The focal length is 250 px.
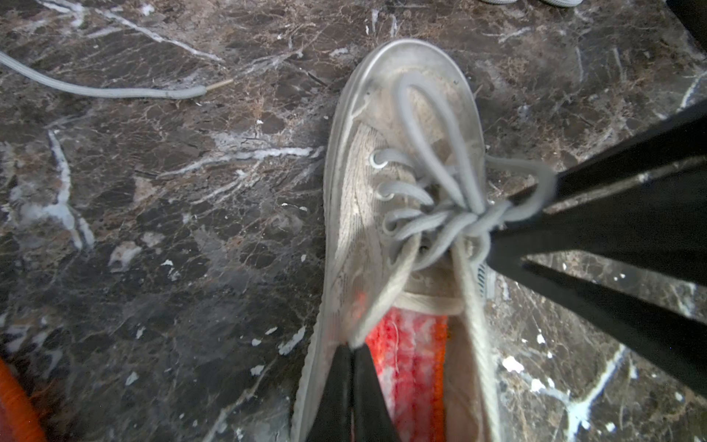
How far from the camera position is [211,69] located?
0.17 metres

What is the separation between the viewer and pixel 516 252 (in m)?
0.10

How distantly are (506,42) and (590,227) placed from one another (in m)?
0.24

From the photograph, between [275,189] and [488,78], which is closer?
[275,189]

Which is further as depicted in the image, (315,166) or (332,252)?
(315,166)

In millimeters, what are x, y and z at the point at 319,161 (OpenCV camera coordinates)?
(-19, -34, 171)

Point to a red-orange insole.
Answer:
[410,367]

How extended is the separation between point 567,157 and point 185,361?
313 mm

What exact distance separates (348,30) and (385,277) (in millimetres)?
198

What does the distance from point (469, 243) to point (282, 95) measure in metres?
0.15

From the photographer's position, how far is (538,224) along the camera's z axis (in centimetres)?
8.6

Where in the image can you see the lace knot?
[470, 222]

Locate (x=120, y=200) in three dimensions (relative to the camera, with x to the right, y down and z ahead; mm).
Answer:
(-130, -7, 142)

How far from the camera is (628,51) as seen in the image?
10.62 inches

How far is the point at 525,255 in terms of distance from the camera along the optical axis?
93mm

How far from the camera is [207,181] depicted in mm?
154

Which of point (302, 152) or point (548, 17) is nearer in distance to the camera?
point (302, 152)

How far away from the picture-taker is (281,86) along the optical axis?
180mm

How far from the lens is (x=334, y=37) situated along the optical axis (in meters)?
0.20
